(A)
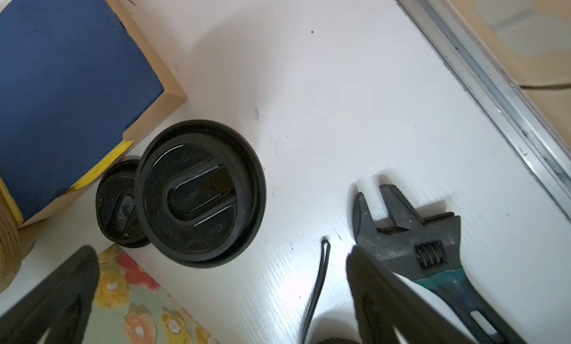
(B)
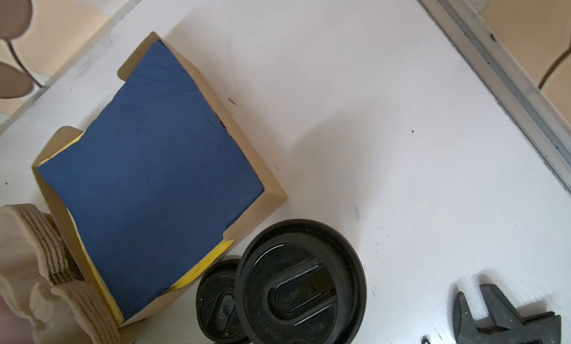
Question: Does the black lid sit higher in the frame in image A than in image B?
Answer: yes

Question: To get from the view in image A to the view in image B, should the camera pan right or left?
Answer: left

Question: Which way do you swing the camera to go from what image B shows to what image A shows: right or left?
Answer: right

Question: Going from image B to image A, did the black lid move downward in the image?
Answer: no

